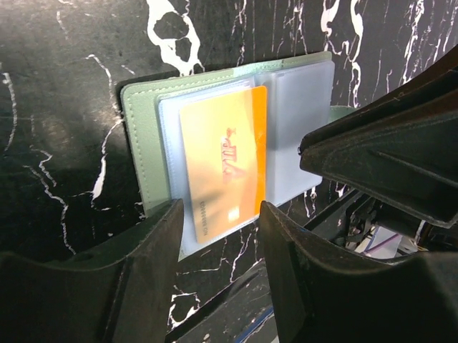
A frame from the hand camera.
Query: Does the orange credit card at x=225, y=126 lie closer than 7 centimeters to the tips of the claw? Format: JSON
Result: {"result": true}
